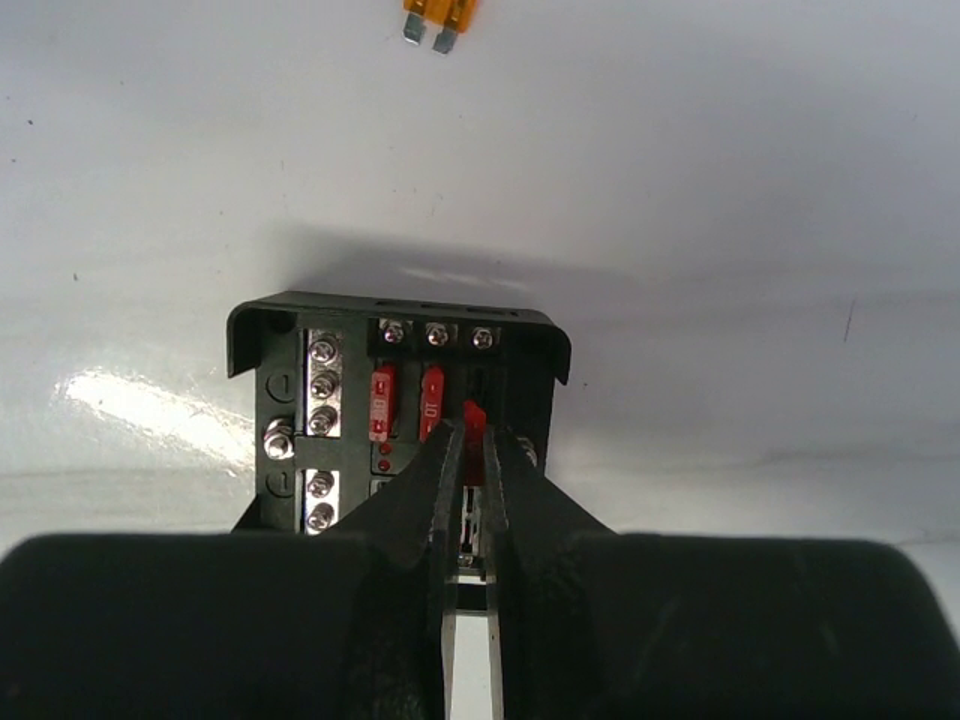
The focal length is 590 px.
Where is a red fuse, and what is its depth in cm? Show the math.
Location: (384, 375)
Edge pixels: (380, 442), (384, 367)
Apparent size = sqrt((384 - 380)^2 + (442 - 367)^2) = 75 px
True size: about 2.1 cm
Depth = focal length * true size / apparent size = 590 * 2.1 / 75 = 16.5 cm
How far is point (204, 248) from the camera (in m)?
0.176
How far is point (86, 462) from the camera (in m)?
0.190
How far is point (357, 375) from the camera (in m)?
0.162
